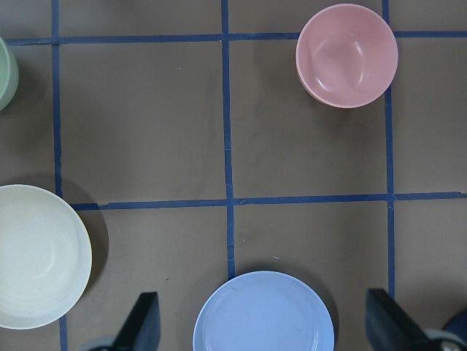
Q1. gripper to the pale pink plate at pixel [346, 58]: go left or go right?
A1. Right, that's it.

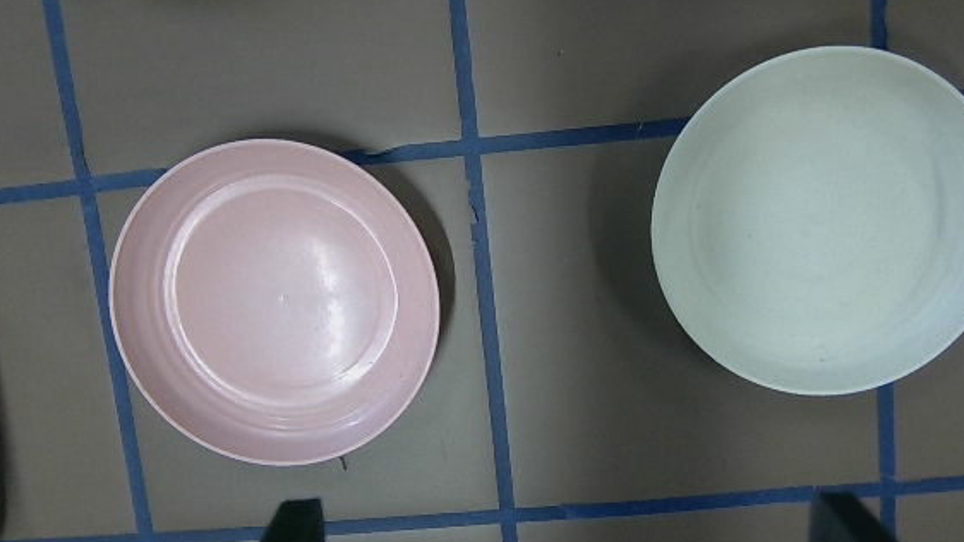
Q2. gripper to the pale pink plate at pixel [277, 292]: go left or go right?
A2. Left, that's it.

